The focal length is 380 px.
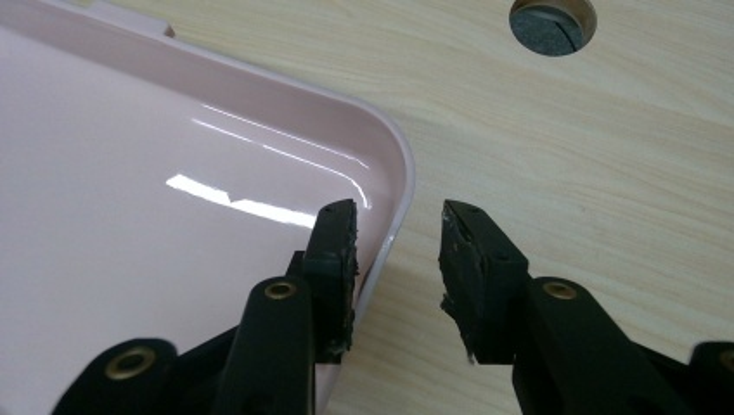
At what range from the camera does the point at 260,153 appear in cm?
19.8

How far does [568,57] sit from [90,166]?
0.273 m

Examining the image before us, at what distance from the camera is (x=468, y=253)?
84mm

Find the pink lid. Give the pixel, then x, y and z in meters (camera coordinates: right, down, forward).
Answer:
(158, 173), at (-0.111, -0.018, 0.200)

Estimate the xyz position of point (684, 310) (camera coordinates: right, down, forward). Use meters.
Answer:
(0.156, 0.051, 0.183)

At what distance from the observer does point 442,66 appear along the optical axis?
8.72 inches

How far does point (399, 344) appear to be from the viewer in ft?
0.628

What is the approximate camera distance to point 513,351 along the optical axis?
7.7cm

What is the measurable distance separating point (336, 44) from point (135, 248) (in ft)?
0.533

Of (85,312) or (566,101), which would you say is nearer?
(85,312)

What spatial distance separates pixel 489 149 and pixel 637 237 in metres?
0.088

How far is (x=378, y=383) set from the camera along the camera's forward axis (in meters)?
0.188

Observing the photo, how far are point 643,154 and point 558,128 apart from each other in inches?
1.80

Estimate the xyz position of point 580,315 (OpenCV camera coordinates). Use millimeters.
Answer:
(37, 19, 64)

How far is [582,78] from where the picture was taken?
8.36 inches

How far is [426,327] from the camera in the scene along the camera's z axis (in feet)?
0.630
